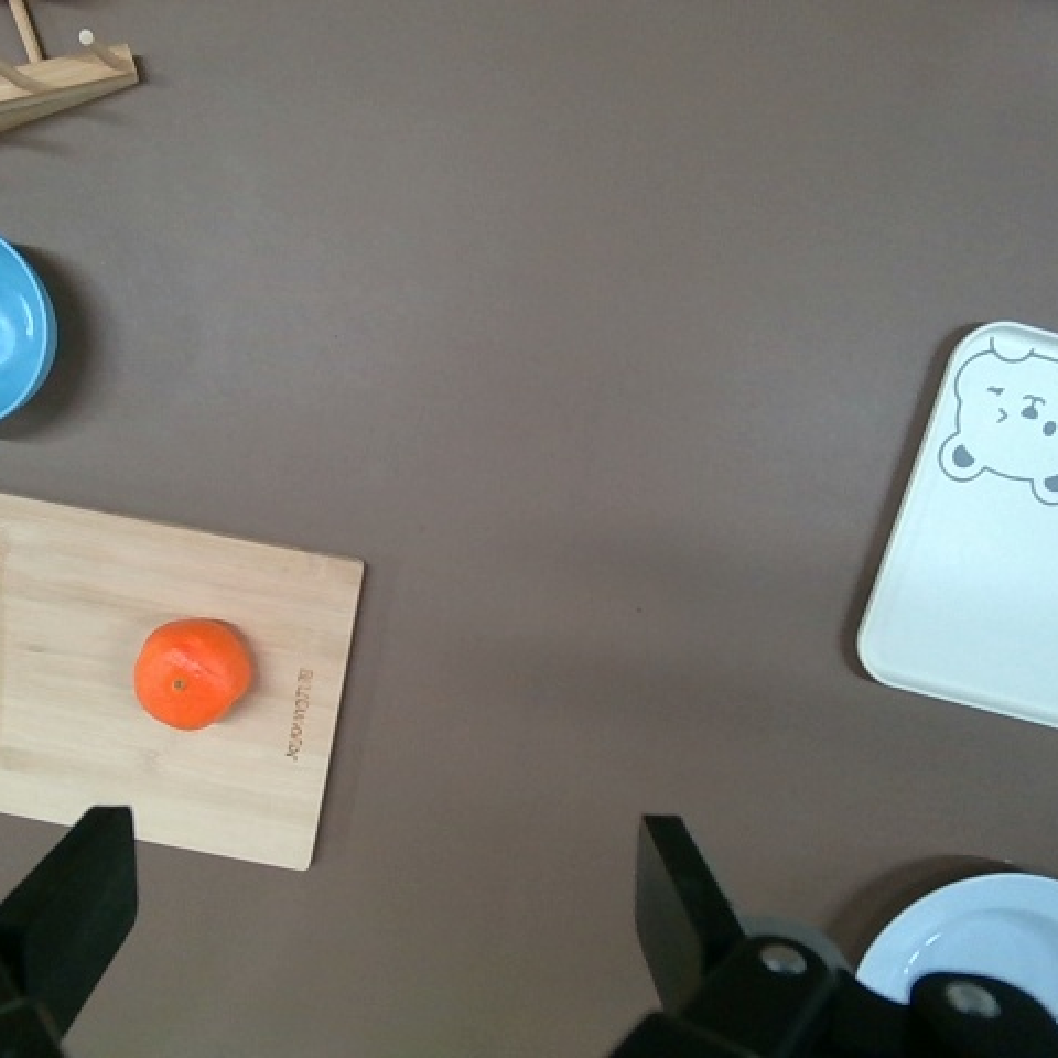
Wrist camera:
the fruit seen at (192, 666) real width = 0.08 m
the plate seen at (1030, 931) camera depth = 0.63 m
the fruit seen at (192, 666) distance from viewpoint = 0.56 m
